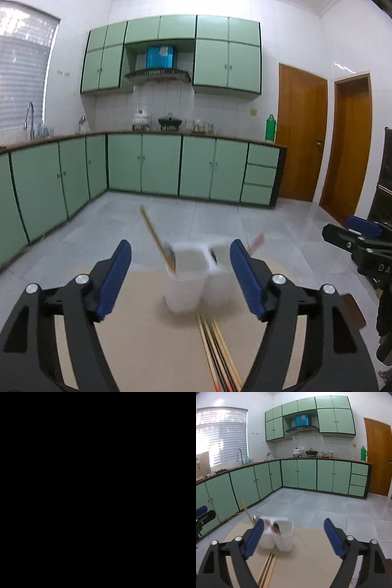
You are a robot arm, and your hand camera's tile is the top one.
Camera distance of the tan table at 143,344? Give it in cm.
~23 centimetres
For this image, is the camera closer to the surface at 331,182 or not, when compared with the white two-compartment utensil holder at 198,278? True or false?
false
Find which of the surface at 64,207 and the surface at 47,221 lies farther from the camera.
the surface at 64,207
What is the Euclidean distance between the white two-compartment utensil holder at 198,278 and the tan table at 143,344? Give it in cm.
~16 centimetres
